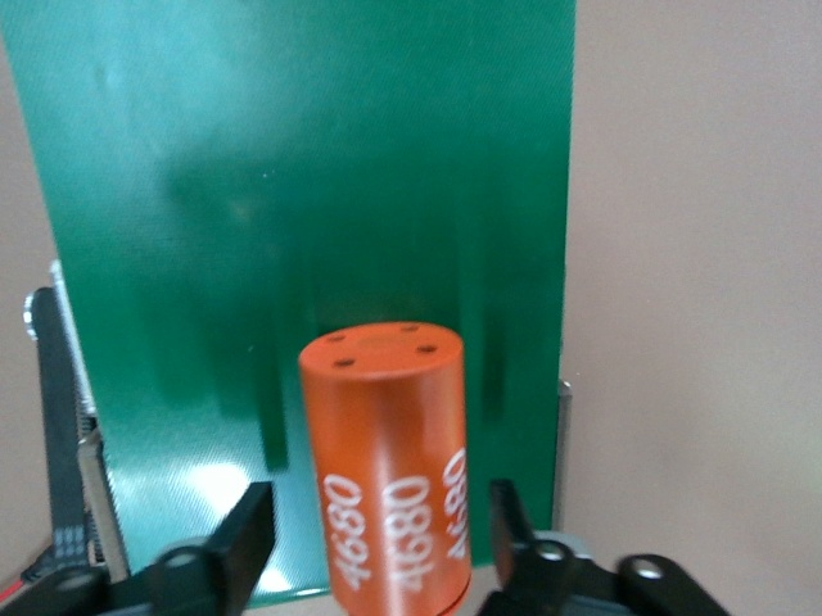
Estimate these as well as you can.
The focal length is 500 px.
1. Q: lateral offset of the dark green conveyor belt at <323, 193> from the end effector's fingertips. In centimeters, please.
1.6 cm to the left
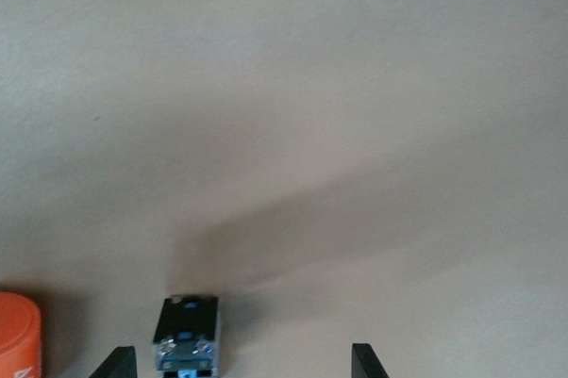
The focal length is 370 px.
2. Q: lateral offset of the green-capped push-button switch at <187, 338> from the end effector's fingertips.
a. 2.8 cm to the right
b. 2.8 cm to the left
b.
